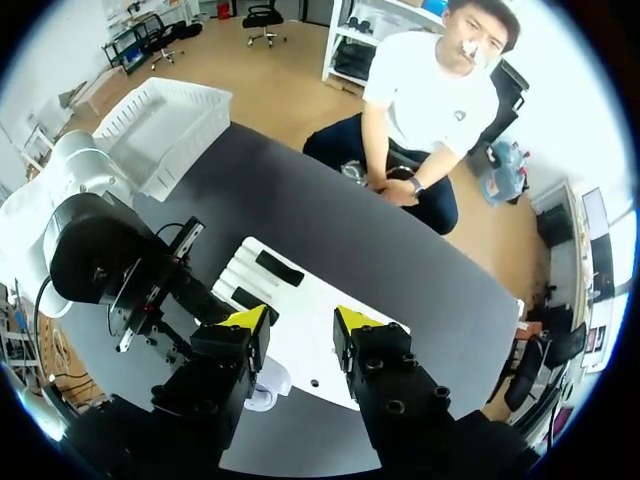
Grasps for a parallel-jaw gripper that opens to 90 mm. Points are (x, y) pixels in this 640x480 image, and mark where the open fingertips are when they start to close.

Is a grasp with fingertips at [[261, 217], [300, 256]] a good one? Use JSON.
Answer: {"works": false, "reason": "misses"}

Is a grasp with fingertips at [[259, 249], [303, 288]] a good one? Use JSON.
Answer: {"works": true}

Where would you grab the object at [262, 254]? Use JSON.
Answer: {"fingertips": [[271, 282], [287, 257]]}

